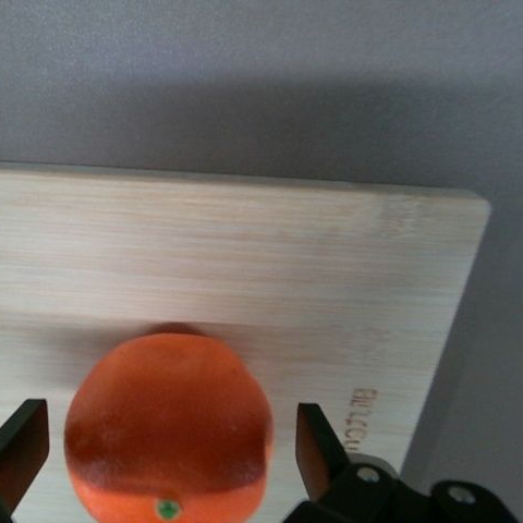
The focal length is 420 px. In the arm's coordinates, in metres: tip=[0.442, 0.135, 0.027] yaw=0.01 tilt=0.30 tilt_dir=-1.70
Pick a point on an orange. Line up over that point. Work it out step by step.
Orange: at (168, 424)
Where the gripper would land: (177, 390)
Gap right in the picture ~ 0.002 m
Gap up in the picture ~ 0.028 m (measured parallel to the ground, though from here the point appears below the landing spot)
Picture right, in the arm's axes = (cos(yaw), sin(yaw)) = (cos(0.01), sin(0.01)) = (1.000, 0.010)
Picture up, in the arm's axes = (-sin(yaw), cos(yaw)) = (-0.010, 1.000)
Move = gap right * picture right + gap up * picture up = 0.002 * (1.000, 0.010) + 0.028 * (-0.010, 1.000) = (0.002, 0.028) m
Target = tip + move = (0.442, 0.135) + (0.002, 0.028) = (0.444, 0.163) m
Distance to move = sqrt(0.002**2 + 0.028**2) = 0.028 m
Lined up already (within 0.02 m)? 0.028 >= 0.02, so no
